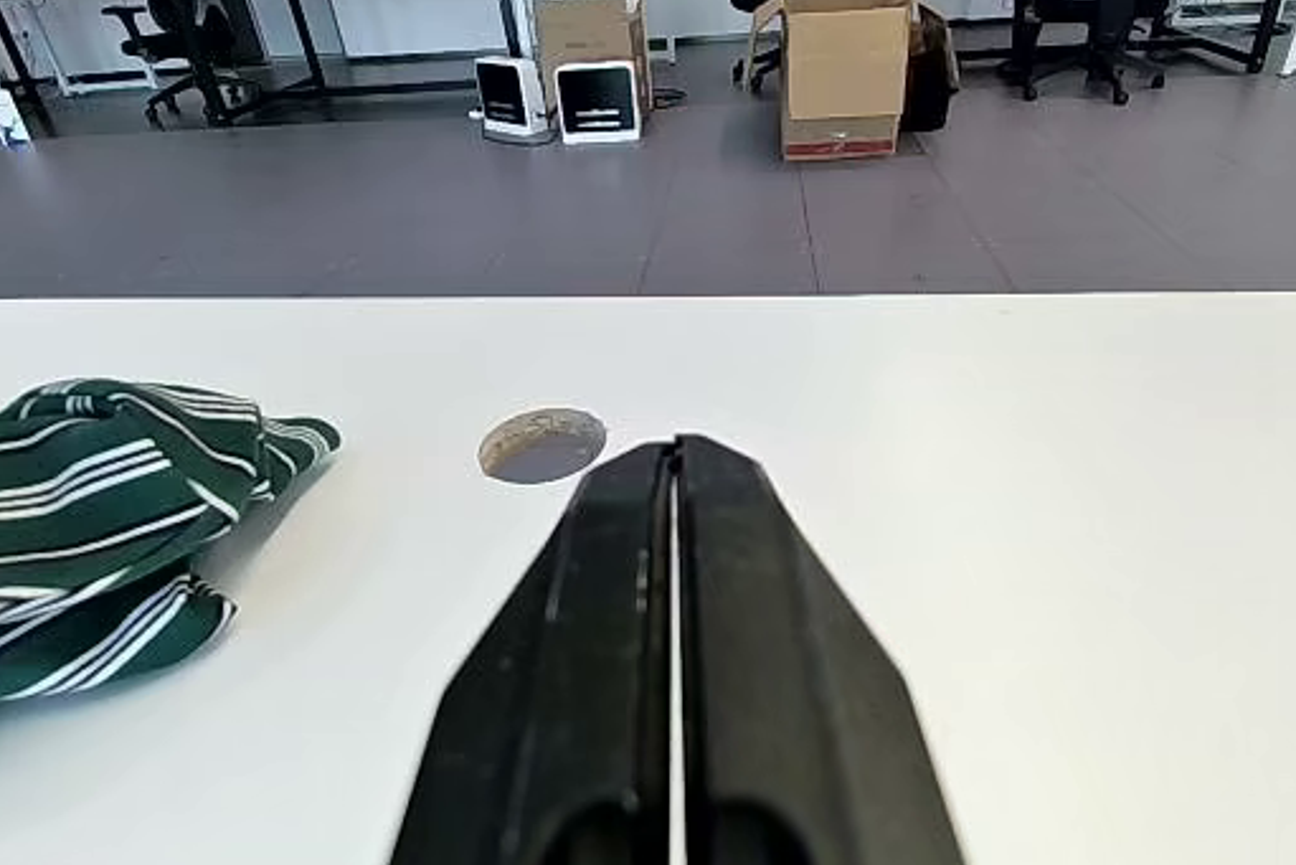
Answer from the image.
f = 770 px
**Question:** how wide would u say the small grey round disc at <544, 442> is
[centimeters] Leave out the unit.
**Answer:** 6

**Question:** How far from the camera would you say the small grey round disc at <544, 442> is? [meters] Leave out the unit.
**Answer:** 0.37

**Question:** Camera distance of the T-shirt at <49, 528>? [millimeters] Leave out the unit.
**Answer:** 277

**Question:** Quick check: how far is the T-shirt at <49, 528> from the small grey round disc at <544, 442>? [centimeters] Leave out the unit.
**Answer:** 18

